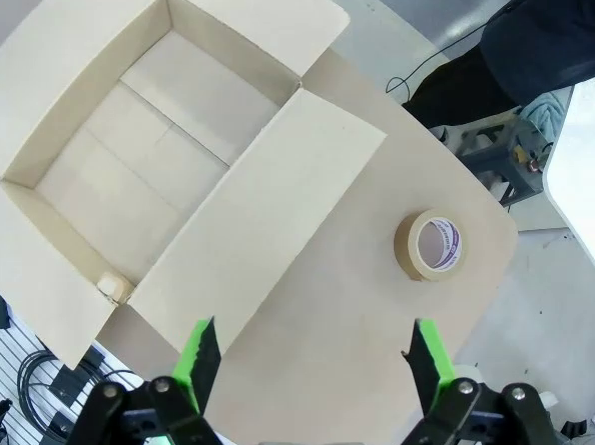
Input: Can you tell how far the surface at (470, 200) is from the camera in cm? Digits only.
Output: 57.8
Input: Which lies at a shorter distance from the camera: the surface at (472, 25) or the surface at (50, 300)?
Output: surface at (50, 300)
Input: Depth reading at the surface at (108, 151) in cm? Digits only.
Output: 47.9
Input: closer one? the surface at (130, 317) / the surface at (550, 234)
Output: surface at (130, 317)
Input: Less than 60 centimeters between the lens and the surface at (119, 48)?
Output: Yes.
Input: Not the pixel distance, the real one: how far is the surface at (119, 48) from the surface at (472, 25) in cm? Digits only.
Output: 199.6
